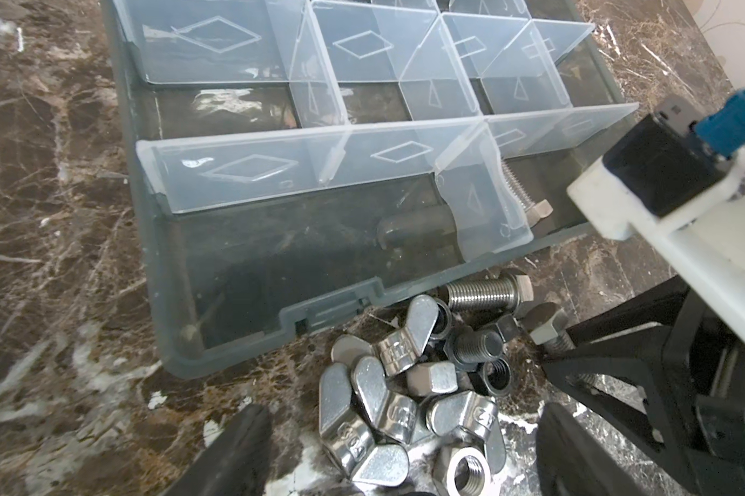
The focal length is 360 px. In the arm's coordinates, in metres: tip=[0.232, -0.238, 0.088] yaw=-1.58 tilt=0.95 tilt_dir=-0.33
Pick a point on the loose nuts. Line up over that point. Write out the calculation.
Loose nuts: pixel (468, 471)
Going straight down, the gripper lands at: (327, 416)
Offset right in the image ≈ 0.072 m
Offset up in the image ≈ -0.024 m
Image right, in the arm's axes = (cos(yaw), sin(yaw)) = (cos(-1.58), sin(-1.58)) = (-0.009, -1.000)
Image up, in the arm's axes = (-sin(yaw), cos(yaw)) = (1.000, -0.009)
Move = offset right · image right + offset up · image up = 0.072 · (-0.009, -1.000) + (-0.024) · (1.000, -0.009) = (-0.025, -0.072) m
Goal = tip + move = (0.232, -0.238) + (-0.025, -0.072) = (0.207, -0.310) m
Length of the move = √((-0.025)² + (-0.072)²) = 0.076 m
Lined up before the move (within 0.02 m)? 0.076 ≥ 0.02, so no
